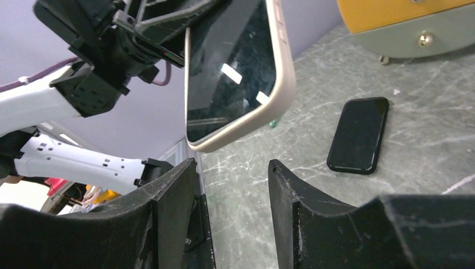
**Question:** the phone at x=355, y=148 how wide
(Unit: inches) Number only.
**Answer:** 3.0

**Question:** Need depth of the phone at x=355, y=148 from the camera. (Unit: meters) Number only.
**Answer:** 0.394

